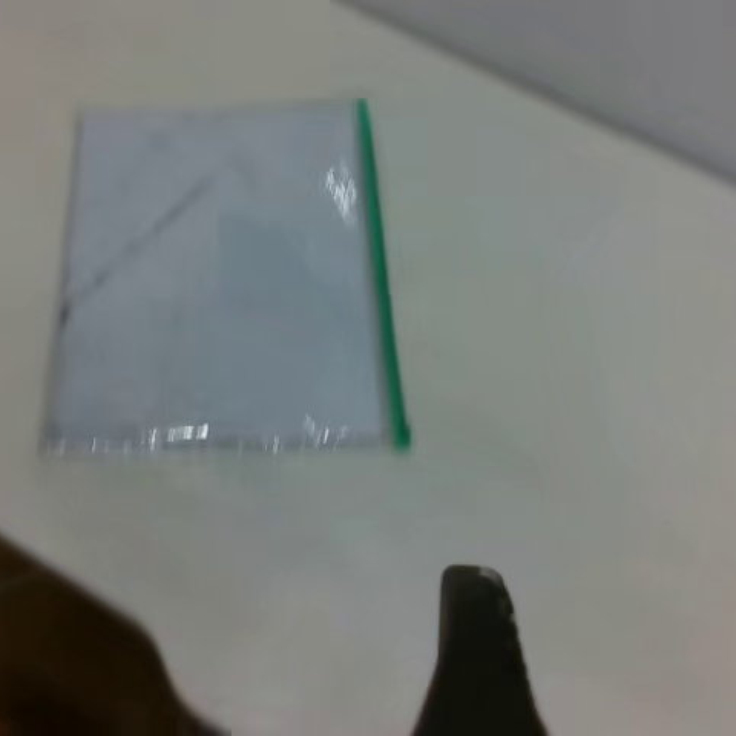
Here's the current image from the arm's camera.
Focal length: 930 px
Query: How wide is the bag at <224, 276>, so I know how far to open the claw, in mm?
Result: Around 234 millimetres
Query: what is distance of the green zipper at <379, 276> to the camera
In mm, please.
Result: Around 691 millimetres
